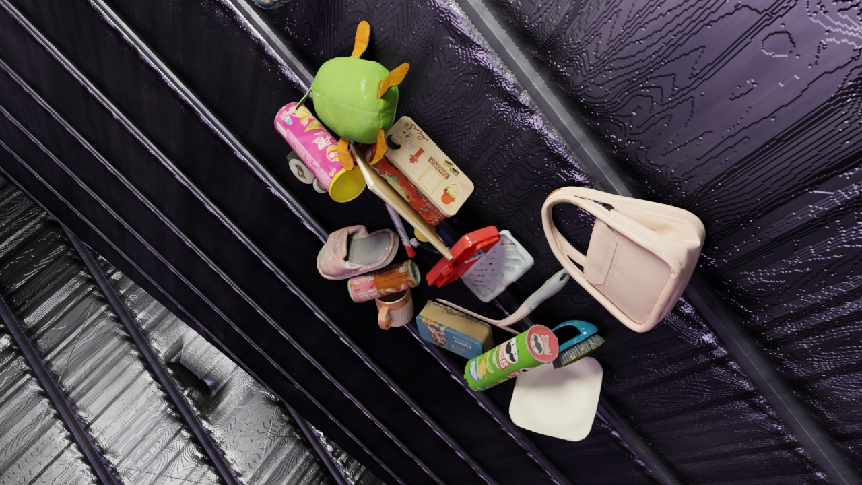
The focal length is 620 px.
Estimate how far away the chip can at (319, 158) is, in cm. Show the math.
Edges: (283, 106), (355, 198)
Actual size across the view ≈ 20.3 cm
Apparent size = √((355 - 283)² + (198 - 106)²) = 117 px
Depth = focal length × actual size / apparent size = 620 × 20.3 / 117 = 107.6 cm
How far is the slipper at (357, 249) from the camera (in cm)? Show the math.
Edges: (316, 262), (398, 237)
Actual size across the view ≈ 18.2 cm
Apparent size = √((398 - 316)² + (262 - 237)²) = 86 px
Depth = focal length × actual size / apparent size = 620 × 18.2 / 86 = 131.2 cm
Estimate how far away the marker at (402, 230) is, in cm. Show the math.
Edges: (388, 204), (413, 257)
Actual size across the view ≈ 11.7 cm
Apparent size = √((413 - 388)² + (257 - 204)²) = 59 px
Depth = focal length × actual size / apparent size = 620 × 11.7 / 59 = 122.9 cm
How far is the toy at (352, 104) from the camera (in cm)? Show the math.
Edges: (409, 66), (337, 148)
Actual size across the view ≈ 16.5 cm
Apparent size = √((409 - 337)² + (148 - 66)²) = 109 px
Depth = focal length × actual size / apparent size = 620 × 16.5 / 109 = 93.9 cm
